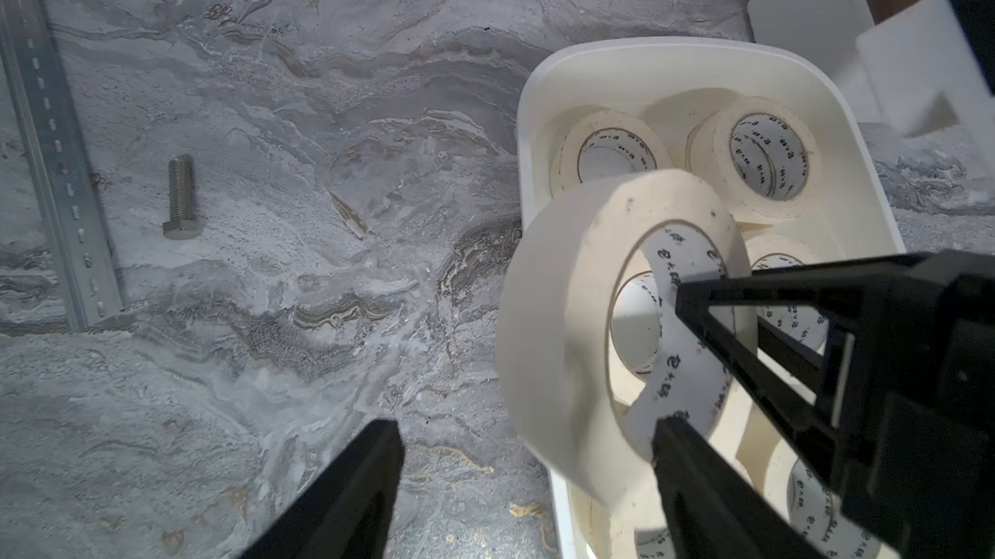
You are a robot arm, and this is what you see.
| the storage box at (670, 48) lateral position vs fingertips | 5 inches to the right |
| up/down move to align with the storage box (tool frame) | 3 inches up |
| side offset from the jaws to the steel bolt | 11 inches to the left |
| camera range to the storage box | 14 inches |
